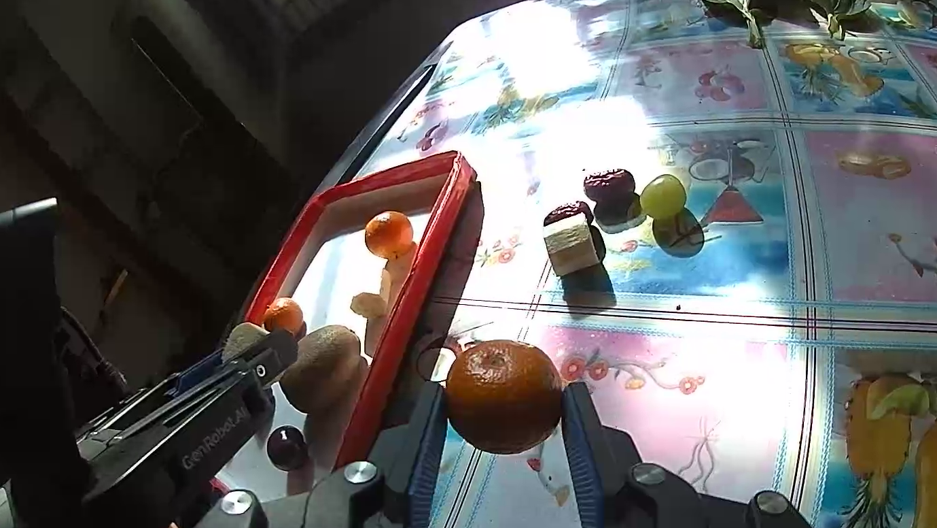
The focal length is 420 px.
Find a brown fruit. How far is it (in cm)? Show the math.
Position in the image: (504, 390)
Edges: (446, 397), (560, 397)
Span in the image = 560 − 446 = 114 px
Actual span ≈ 3.2 cm
Distance from the camera = focal length × actual span / span in the image = 420 × 3.2 / 114 = 11.8 cm
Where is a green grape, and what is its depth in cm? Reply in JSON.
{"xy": [662, 196], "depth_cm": 20.5}
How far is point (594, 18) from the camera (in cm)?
42.1
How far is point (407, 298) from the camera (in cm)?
24.1
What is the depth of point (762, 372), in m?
0.147
